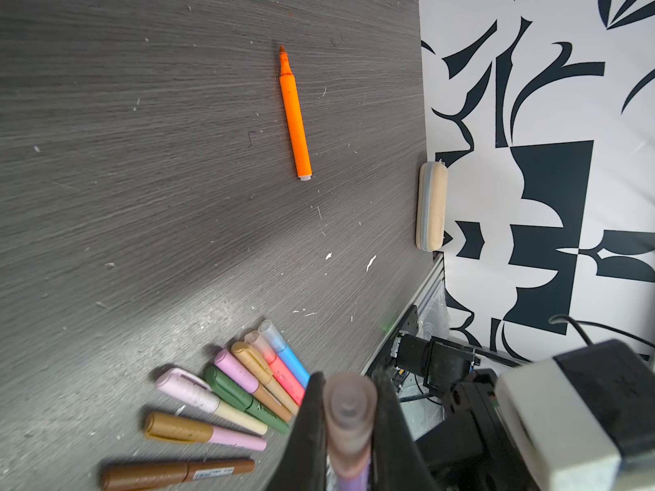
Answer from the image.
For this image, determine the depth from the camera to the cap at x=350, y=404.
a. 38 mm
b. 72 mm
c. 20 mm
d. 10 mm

b

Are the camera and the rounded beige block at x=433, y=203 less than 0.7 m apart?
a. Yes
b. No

a

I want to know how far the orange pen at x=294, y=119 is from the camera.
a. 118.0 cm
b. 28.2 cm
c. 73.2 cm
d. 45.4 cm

b

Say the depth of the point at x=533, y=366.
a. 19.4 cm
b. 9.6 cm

b

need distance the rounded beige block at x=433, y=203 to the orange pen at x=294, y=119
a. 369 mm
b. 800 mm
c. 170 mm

a

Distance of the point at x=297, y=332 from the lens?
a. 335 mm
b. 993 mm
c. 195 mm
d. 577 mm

a

